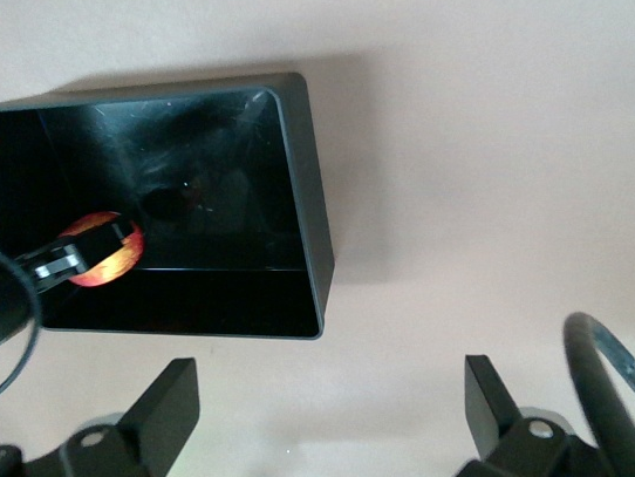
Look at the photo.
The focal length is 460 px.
### how far ahead along the gripper direction is the apple
Report lengths in cm. Tell me briefly.
Approximately 28.5 cm.

### Is the apple right of the gripper or left of it? Tell me briefly.
Looks like left.

